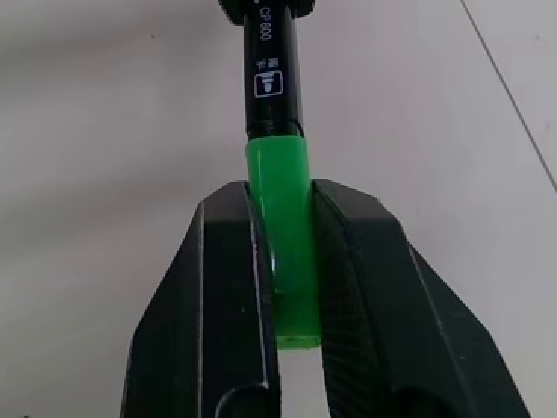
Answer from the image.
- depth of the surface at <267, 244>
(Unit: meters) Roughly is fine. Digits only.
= 0.09
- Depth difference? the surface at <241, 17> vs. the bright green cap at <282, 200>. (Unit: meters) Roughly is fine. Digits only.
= 0.02
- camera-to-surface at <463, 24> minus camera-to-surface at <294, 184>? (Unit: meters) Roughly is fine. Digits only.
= 0.15
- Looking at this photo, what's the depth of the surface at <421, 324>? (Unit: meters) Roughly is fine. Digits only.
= 0.07
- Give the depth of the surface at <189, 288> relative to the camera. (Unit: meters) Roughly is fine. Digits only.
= 0.07
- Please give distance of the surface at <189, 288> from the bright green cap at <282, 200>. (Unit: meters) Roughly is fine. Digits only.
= 0.03
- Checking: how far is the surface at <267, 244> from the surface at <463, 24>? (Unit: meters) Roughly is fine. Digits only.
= 0.19
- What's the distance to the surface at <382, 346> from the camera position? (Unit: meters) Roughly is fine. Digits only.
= 0.06
